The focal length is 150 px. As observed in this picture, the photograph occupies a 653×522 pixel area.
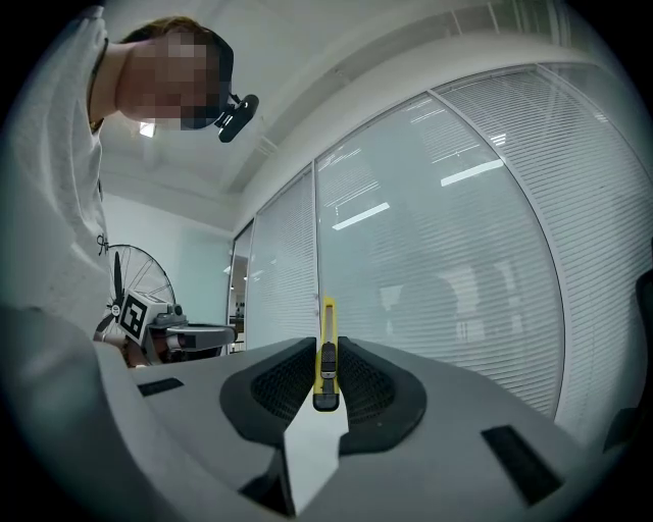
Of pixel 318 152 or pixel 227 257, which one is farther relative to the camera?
pixel 227 257

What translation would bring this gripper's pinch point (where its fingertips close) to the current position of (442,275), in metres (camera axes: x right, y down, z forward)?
(0.445, 0.002, 0.408)

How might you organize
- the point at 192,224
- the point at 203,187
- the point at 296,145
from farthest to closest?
the point at 203,187, the point at 192,224, the point at 296,145

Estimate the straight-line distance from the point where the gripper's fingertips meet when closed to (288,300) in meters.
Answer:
1.034

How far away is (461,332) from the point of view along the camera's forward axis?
42.2cm

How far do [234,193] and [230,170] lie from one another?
55.1 cm

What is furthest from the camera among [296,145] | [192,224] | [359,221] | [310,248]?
[192,224]

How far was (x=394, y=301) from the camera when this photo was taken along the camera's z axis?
62.2 centimetres

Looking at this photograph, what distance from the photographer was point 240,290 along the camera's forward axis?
7.515 ft

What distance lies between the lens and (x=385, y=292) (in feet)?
2.157

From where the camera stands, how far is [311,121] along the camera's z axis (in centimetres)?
151.5

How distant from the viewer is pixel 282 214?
4.665ft

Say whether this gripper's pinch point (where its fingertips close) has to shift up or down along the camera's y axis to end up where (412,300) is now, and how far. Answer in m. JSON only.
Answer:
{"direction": "down", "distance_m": 0.105}

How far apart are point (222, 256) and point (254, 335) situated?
155.3 centimetres

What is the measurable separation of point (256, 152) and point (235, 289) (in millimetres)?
2243

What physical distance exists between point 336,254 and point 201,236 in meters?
2.347

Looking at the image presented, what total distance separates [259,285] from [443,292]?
144.1cm

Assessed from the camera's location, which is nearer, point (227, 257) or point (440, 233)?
point (440, 233)

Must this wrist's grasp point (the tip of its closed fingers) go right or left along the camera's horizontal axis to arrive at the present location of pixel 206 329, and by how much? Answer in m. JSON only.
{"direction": "left", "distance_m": 0.165}

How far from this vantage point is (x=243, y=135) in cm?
167.8

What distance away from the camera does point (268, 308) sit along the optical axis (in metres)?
1.232

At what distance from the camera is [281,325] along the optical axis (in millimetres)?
1072

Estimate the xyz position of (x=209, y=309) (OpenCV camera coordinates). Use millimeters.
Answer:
(-1725, 695, 1854)

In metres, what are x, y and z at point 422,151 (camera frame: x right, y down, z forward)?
(0.497, -0.583, 0.634)

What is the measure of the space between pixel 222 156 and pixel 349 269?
2772 mm

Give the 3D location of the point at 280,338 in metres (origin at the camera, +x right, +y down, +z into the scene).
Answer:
(-0.362, 0.578, 1.049)

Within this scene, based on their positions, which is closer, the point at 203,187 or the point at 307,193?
the point at 307,193
